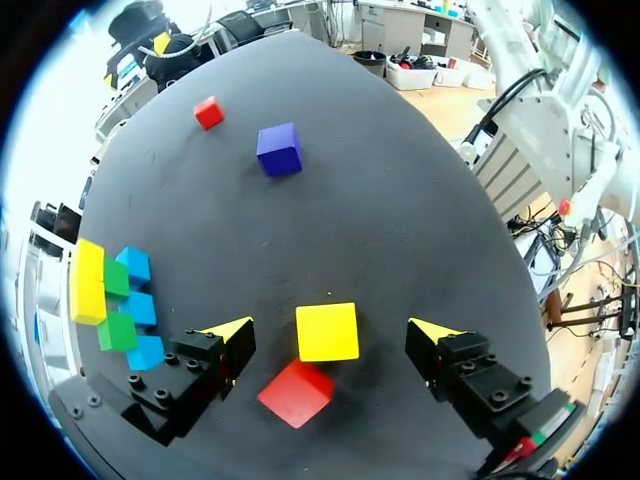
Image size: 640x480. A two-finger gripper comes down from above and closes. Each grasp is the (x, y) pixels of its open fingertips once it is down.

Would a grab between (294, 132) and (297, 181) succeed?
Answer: Yes

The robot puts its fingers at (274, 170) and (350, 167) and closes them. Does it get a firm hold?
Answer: No

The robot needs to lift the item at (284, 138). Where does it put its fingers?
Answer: [[255, 163], [313, 150]]

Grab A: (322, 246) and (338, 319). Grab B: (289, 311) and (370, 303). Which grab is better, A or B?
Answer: B

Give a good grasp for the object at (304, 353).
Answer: [[280, 293], [385, 362]]

